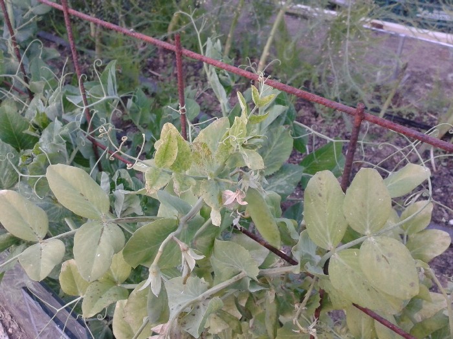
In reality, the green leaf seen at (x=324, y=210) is 1 inch wide.
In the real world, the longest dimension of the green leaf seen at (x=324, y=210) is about 2 inches.
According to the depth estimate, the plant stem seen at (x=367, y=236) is 18 inches from the camera.
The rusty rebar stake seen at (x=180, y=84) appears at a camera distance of 23 inches.
